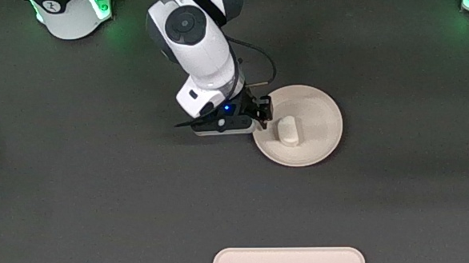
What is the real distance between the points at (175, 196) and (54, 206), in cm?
26.0
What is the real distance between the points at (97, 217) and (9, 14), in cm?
60.6
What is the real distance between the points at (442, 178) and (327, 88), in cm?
32.4
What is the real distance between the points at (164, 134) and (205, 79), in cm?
31.5
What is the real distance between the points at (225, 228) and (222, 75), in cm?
33.9
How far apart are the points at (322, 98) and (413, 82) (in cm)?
21.4
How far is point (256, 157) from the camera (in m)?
1.14
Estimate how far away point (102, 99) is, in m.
1.21
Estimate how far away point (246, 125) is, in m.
0.95
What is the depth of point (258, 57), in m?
1.22
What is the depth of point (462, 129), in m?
1.14
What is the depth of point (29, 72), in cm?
124.1
